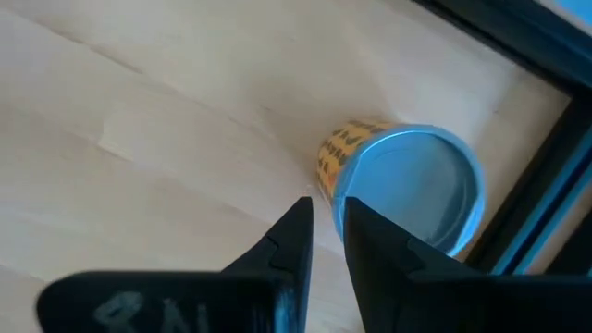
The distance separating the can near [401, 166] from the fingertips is 4.8 centimeters.
